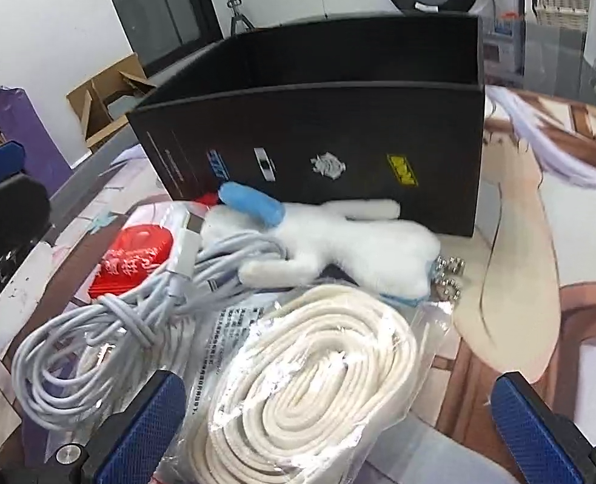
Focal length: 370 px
If you measured from the camera, would the point at x=184, y=284 or the point at x=279, y=401 be closer?
The point at x=279, y=401
Is the point at x=199, y=333 out past 360 millimetres from the camera?
No
Tell me the distance from the viewpoint to the point at x=581, y=446. (Unit: millimeters) Don't use digits.
Fifty-five millimetres
How do the point at x=469, y=137 and the point at x=207, y=450 compare, which is closer to the camera?
The point at x=207, y=450
Between the point at x=176, y=265 and the point at x=581, y=446, what's the distance in millimeters? Don't use digits.
One hundred thirty-two millimetres
How far does the point at x=199, y=333 sit from the point at x=184, y=284 in millimeters? Don't use digits.
Thirty-one millimetres
Under 60 millimetres from the camera, the point at x=176, y=265?
No
